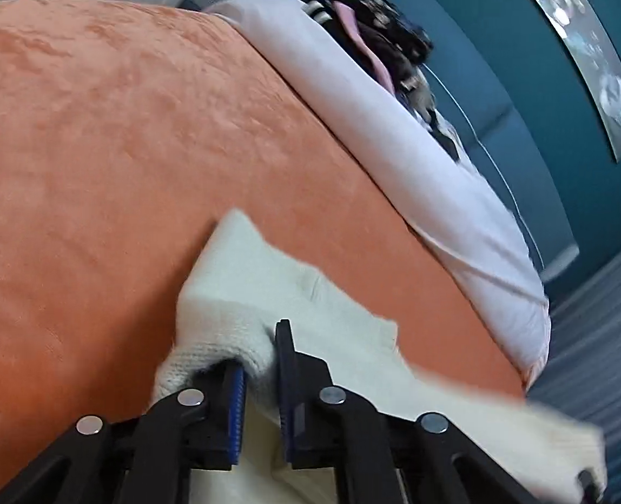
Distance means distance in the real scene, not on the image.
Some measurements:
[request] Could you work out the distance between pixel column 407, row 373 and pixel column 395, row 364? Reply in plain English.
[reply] Taking depth into account, pixel column 407, row 373 and pixel column 395, row 364 are 0.030 m apart.
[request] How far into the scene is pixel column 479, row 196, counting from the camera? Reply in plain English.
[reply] The estimated depth of pixel column 479, row 196 from the camera is 0.797 m.
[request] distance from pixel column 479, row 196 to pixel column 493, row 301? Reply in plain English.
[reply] Going straight from pixel column 479, row 196 to pixel column 493, row 301 covers 0.316 m.
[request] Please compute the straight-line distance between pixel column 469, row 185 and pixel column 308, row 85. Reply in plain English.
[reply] Going straight from pixel column 469, row 185 to pixel column 308, row 85 covers 0.462 m.
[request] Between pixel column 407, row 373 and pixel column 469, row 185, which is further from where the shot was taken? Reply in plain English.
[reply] Of pixel column 469, row 185 and pixel column 407, row 373, the one with the larger depth is pixel column 469, row 185.
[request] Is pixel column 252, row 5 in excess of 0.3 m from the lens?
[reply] Yes
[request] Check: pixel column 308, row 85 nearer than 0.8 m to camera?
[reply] Yes
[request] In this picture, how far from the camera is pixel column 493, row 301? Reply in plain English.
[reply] Pixel column 493, row 301 lies at roughly 0.883 m from the camera.
